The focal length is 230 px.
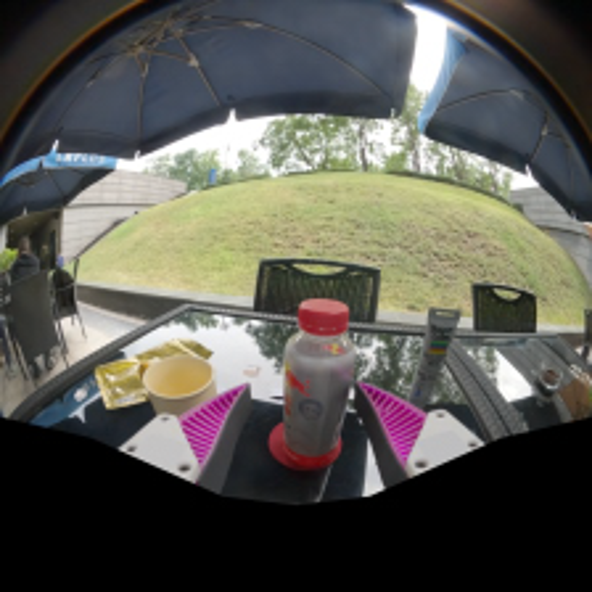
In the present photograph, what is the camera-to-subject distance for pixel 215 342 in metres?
0.503

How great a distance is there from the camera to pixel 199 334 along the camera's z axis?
53.7 cm

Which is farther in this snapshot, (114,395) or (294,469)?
(114,395)

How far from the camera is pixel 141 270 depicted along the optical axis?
3.491m

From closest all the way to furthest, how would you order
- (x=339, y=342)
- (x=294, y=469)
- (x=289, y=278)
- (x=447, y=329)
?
(x=339, y=342) → (x=294, y=469) → (x=447, y=329) → (x=289, y=278)

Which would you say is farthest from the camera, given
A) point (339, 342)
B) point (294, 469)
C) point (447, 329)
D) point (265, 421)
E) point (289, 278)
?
point (289, 278)

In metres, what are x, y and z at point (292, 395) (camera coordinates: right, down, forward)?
(-0.004, 0.081, 0.177)

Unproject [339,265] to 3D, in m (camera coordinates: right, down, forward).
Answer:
(0.170, -0.118, 0.899)

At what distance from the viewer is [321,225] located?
359.3 centimetres

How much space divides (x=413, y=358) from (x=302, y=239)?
3161 mm

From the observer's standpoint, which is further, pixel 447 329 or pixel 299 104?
pixel 299 104

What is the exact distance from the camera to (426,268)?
287.2 cm

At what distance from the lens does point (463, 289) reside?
102.04 inches

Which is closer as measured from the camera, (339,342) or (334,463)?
(339,342)

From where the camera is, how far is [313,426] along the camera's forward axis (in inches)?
7.00

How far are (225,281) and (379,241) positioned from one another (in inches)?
90.92

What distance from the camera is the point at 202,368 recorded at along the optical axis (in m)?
0.266

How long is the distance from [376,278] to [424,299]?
2.153 metres

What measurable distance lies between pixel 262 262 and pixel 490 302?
38.16 inches

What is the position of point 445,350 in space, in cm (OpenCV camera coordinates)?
(19.7, 7.2, 25.4)

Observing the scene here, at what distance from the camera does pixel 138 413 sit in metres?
0.243

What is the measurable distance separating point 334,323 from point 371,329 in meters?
0.495

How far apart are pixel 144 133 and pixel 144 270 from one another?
261.7 cm
